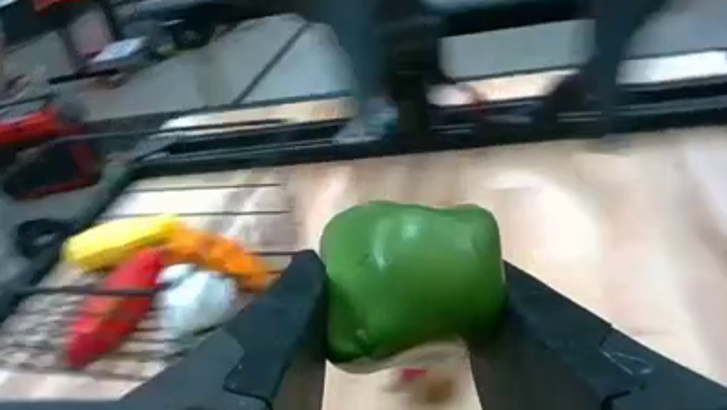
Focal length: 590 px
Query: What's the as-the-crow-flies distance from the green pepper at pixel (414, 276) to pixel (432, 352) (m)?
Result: about 0.014 m
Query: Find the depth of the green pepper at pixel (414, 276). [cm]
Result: about 8.5 cm
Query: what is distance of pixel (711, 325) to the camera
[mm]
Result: about 391 mm
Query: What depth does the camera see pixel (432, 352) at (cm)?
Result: about 9.1 cm
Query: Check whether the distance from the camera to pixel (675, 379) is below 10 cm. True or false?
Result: true
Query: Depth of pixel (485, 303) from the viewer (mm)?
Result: about 87 mm
